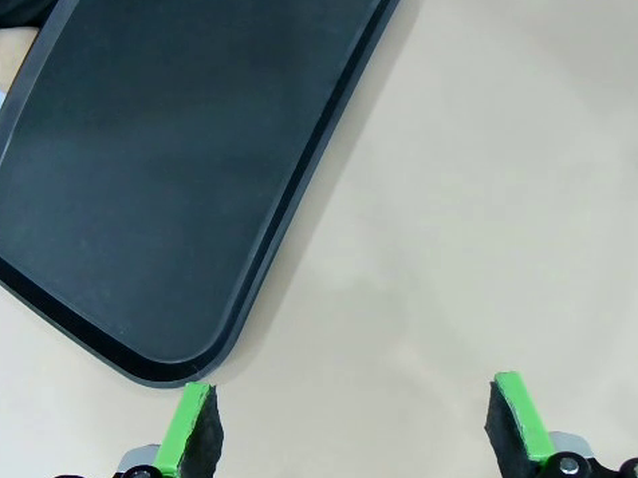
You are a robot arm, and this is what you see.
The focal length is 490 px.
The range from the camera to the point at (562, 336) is 25.6 cm.
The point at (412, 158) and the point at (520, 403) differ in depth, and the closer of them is the point at (520, 403).
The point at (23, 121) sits 33.2 cm from the camera.
